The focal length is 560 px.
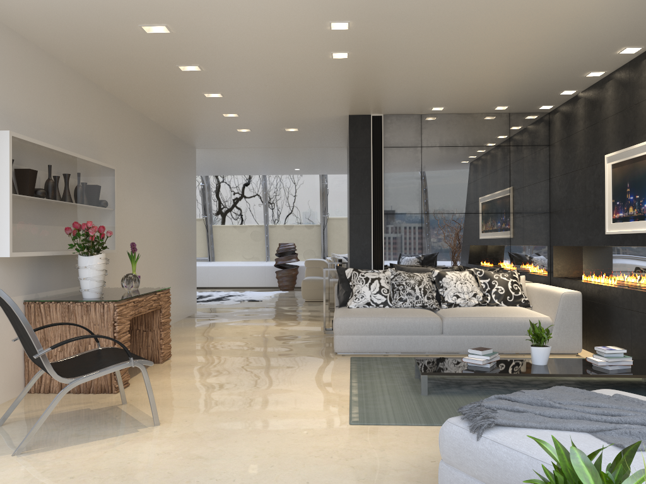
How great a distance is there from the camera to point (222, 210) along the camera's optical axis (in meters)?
15.2

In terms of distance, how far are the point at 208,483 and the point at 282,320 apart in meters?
5.99

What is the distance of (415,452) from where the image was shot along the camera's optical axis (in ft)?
10.5

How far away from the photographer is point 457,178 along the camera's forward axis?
732cm

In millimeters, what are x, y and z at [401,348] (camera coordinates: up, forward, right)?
(-1130, 5945, 835)

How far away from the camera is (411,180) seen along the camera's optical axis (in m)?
7.34

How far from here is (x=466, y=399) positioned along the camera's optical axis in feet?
13.9

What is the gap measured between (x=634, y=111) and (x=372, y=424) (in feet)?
12.5

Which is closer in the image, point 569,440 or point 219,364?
point 569,440

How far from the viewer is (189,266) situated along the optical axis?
9445mm

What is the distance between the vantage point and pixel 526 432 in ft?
7.32

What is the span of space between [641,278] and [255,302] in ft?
24.7

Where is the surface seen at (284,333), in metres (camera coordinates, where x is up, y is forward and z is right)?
(-1.23, 7.54, -0.52)

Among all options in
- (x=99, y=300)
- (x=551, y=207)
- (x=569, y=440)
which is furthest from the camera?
(x=551, y=207)

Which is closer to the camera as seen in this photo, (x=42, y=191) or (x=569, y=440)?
(x=569, y=440)

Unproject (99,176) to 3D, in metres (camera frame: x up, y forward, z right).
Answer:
(0.66, 5.57, -2.23)

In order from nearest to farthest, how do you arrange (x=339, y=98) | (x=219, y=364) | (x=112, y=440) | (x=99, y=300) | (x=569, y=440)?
(x=569, y=440) < (x=112, y=440) < (x=99, y=300) < (x=219, y=364) < (x=339, y=98)

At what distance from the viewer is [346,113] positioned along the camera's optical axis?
7.31m

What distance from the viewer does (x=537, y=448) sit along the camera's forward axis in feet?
6.88

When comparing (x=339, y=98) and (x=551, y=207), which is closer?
(x=339, y=98)

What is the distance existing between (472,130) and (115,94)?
4410mm

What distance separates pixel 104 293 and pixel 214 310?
5.15 metres

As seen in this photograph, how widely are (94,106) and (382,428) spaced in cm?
444
